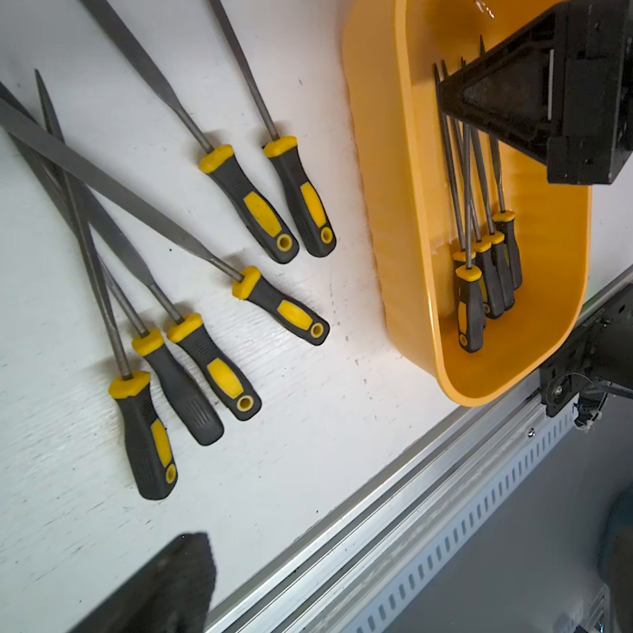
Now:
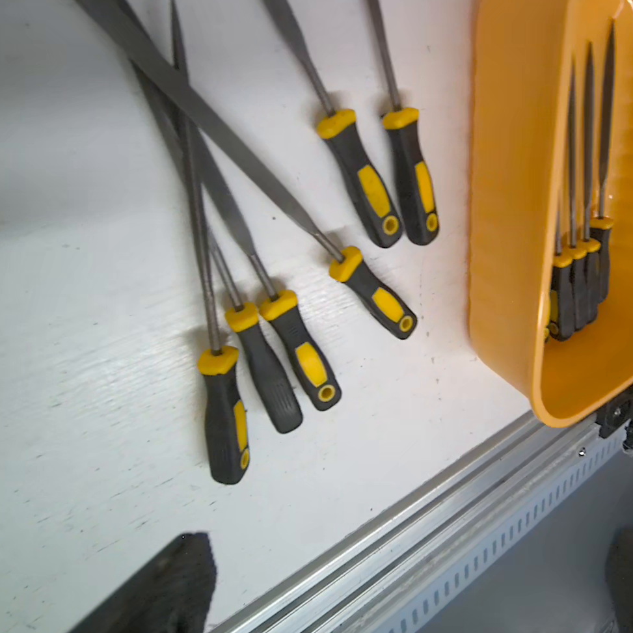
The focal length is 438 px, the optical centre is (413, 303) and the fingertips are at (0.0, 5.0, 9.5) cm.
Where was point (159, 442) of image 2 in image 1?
[85, 469]
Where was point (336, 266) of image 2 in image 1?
[237, 285]
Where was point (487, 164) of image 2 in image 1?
[373, 177]
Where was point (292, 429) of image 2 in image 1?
[214, 441]
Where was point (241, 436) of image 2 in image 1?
[163, 453]
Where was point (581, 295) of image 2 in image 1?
[494, 285]
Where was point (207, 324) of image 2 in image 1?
[114, 353]
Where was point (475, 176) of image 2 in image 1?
[366, 189]
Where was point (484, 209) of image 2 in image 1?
[378, 218]
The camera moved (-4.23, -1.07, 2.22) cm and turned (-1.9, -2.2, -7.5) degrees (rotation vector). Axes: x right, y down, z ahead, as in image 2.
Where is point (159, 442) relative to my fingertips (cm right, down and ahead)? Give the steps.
Match in image 1: (85, 469)
Lens distortion: small
Corrected for the turn = (85, 469) rotated by (1.9, 2.2, 7.5) degrees = (97, 407)
Parallax in x = 97 − 159 = -62 px
Pixels from centre = 97 − 413 = -316 px
Depth = (focal length × move right − pixels from centre × move ahead) ÷ parallax = (438 × (-4.23) − (-316) × 2.22) ÷ (-62) = (-1852.74 − (-701.52)) ÷ (-62) = -1151.22 ÷ (-62) = 18.6 cm
Right of the camera ≈ -10.8 cm
Down from the camera ≈ 5.5 cm
From the fingertips = (right, down, depth) − fingertips = (-10.8, 5.5, 18.6) − (0.0, 5.0, 9.5) = (-10.8, 0.5, 9.1) cm
Between the fingers? no
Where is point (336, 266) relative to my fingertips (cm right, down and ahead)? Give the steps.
Match in image 1: (237, 285)
Lens distortion: small
Corrected for the turn = (237, 285) rotated by (1.9, 2.2, 7.5) degrees = (260, 249)
Parallax in x = 260 − 336 = -76 px
Pixels from centre = 260 − 413 = -153 px
Depth = (focal length × move right − pixels from centre × move ahead) ÷ parallax = (438 × (-4.23) − (-153) × 2.22) ÷ (-76) = (-1852.74 − (-339.66)) ÷ (-76) = -1513.08 ÷ (-76) = 19.9 cm
Right of the camera = (x − centre x) × depth ÷ focal length = (336 − 413) × 19.9 ÷ 438 = -3.5 cm
Down from the camera = (y − centre y) × depth ÷ focal length = (266 − 303) × 19.9 ÷ 438 = -1.7 cm
From the fingertips = (right, down, depth) − fingertips = (-3.5, -1.7, 19.9) − (0.0, 5.0, 9.5) = (-3.5, -6.7, 10.4) cm
Between the fingers? no
